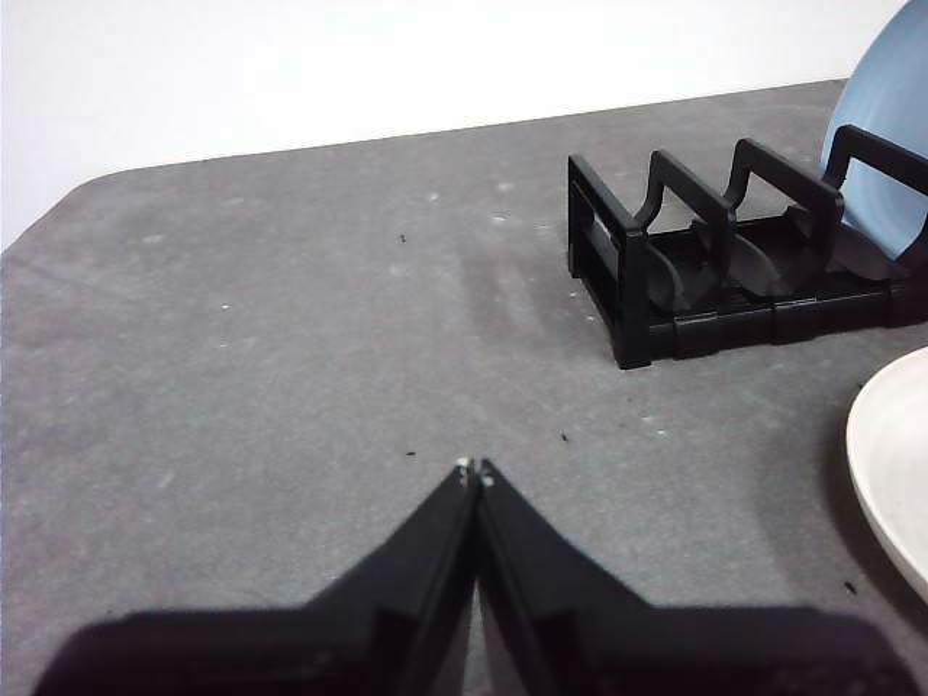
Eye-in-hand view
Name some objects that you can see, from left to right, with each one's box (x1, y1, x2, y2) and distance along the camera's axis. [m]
- black dish rack: [567, 125, 928, 368]; 0.343 m
- light blue plate: [822, 0, 928, 260]; 0.423 m
- white plate: [847, 348, 928, 602]; 0.278 m

